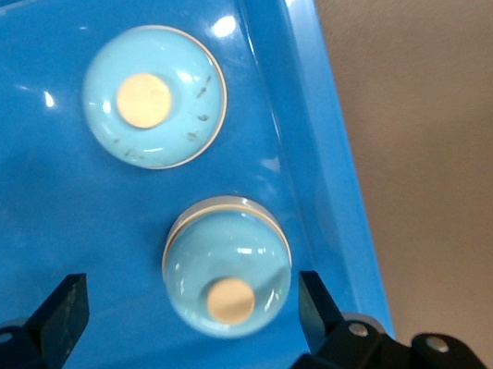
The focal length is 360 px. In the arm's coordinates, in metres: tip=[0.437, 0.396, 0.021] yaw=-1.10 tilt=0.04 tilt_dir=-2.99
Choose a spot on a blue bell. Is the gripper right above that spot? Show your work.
Blue bell: pixel (228, 264)
Spot straight below the gripper: (193, 278)
Offset right in the picture ≈ 0.016 m
Offset up in the picture ≈ 0.012 m
Picture right, in the arm's axes = (cos(yaw), sin(yaw)) = (cos(-1.10), sin(-1.10)) = (0.454, -0.891)
Picture up, in the arm's axes = (-sin(yaw), cos(yaw)) = (0.891, 0.454)
Move = offset right × picture right + offset up × picture up = 0.016 × (0.454, -0.891) + 0.012 × (0.891, 0.454) = (0.018, -0.009) m
Target = tip + move = (0.437, 0.396) + (0.018, -0.009) = (0.455, 0.387) m
Length of the move = √(0.018² + (-0.009)²) = 0.02012 m
Lined up (within 0.02 m)? 0.02012 ≥ 0.02, so no
